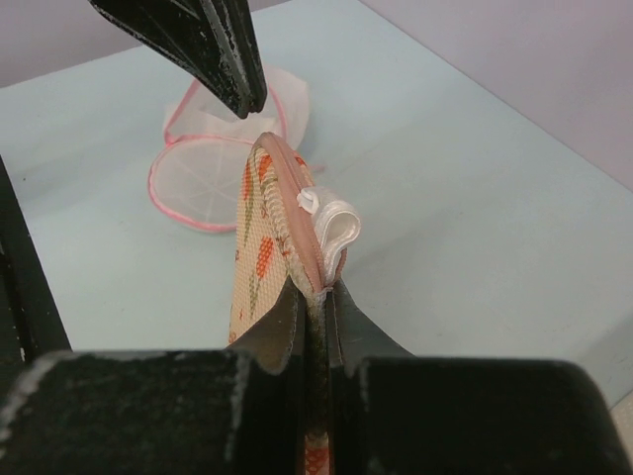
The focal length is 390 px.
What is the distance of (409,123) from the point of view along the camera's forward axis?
0.602 m

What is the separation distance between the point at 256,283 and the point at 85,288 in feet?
1.093

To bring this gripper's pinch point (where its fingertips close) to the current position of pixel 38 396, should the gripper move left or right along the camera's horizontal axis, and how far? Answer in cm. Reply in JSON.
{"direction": "left", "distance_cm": 2.3}

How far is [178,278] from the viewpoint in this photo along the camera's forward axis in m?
0.437

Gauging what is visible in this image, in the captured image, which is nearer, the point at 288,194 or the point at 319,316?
the point at 319,316

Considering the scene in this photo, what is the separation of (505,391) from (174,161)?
0.525 metres

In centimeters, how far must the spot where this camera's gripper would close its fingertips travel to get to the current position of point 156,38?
11.9

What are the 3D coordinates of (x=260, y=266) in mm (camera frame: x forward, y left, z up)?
(185, 29, -13)

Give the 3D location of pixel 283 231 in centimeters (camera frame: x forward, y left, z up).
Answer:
(12.4, 1.2, 0.3)

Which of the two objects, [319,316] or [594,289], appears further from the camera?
[594,289]

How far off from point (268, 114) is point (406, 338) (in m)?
0.323

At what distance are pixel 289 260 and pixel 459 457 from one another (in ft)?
0.308

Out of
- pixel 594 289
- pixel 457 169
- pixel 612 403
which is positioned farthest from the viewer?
pixel 457 169

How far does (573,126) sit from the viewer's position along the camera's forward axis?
0.566m

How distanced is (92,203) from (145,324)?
0.628 feet

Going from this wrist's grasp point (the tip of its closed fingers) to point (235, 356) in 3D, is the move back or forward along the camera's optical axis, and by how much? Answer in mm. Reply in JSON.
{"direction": "back", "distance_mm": 114}

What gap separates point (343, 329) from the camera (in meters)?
0.091

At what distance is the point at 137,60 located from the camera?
0.663 meters

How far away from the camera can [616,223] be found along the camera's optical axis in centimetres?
50.8

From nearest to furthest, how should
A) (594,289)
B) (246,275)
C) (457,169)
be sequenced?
(246,275) → (594,289) → (457,169)

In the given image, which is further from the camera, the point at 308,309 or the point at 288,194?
the point at 288,194

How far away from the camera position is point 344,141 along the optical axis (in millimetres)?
573

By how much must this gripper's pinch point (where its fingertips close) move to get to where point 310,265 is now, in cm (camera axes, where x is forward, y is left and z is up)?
(-3.1, 0.2, 0.9)

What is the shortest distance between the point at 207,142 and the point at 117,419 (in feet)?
1.767

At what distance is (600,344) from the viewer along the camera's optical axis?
0.414 m

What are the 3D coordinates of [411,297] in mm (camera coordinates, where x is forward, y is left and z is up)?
(437, -103, -65)

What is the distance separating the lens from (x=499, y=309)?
43.3 cm
